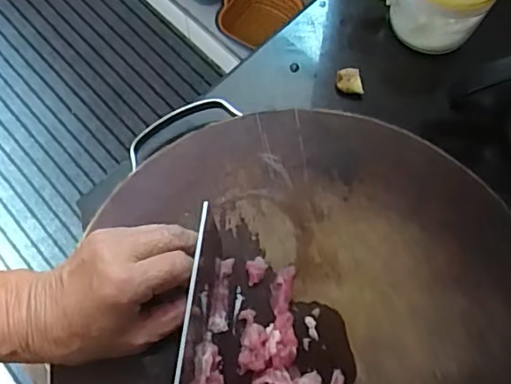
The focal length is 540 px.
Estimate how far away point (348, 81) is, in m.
0.493
